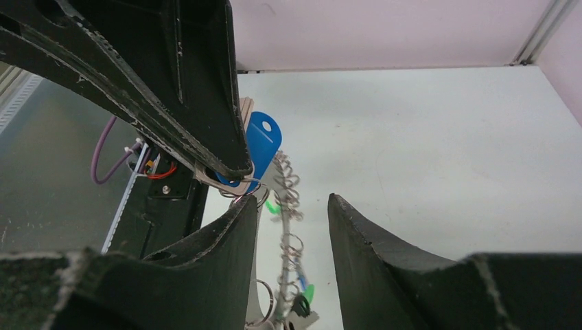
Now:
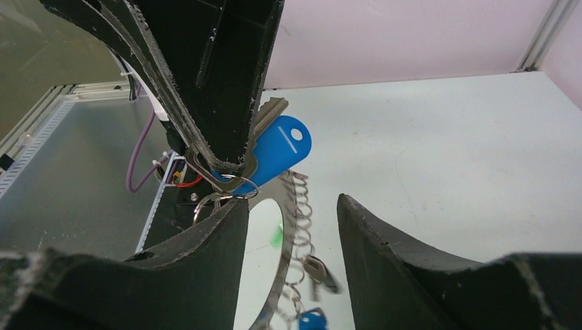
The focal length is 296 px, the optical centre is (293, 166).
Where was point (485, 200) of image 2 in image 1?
[463, 205]
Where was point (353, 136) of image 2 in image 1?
[336, 129]
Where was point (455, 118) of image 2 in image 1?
[442, 114]
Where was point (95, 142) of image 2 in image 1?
[64, 124]
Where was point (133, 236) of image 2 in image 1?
[102, 229]
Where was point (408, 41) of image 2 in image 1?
[401, 26]
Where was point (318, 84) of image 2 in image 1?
[304, 67]
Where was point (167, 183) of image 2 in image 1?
[139, 172]
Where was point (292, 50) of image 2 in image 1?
[277, 31]
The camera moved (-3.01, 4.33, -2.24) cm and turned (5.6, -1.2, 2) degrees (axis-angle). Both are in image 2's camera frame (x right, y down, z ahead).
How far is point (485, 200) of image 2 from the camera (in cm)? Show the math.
Match in image 1: (463, 205)
Lens distortion: small
With the camera's turn undone = (463, 205) rotated by (-5.6, 1.2, -2) degrees = (476, 229)
Parallax in y = 229 − 200 = 29 px
Pixels from centre = 229 − 166 = 63 px
Depth = (focal length × move down − pixels from centre × move ahead) / parallax = (296 × 4.33 − 63 × (-2.24)) / 29 = (1281.68 − (-141.12)) / 29 = 1422.8 / 29 = 49.1 cm
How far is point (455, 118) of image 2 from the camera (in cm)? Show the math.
Match in image 1: (442, 114)
Lens distortion: small
With the camera's turn undone = (442, 114) rotated by (-5.6, 1.2, -2) degrees = (446, 138)
Parallax in y = 138 − 118 = 20 px
Pixels from centre = 138 − 166 = -28 px
Depth = (focal length × move down − pixels from centre × move ahead) / parallax = (296 × 4.33 − (-28) × (-2.24)) / 20 = (1281.68 − 62.72) / 20 = 1218.96 / 20 = 60.9 cm
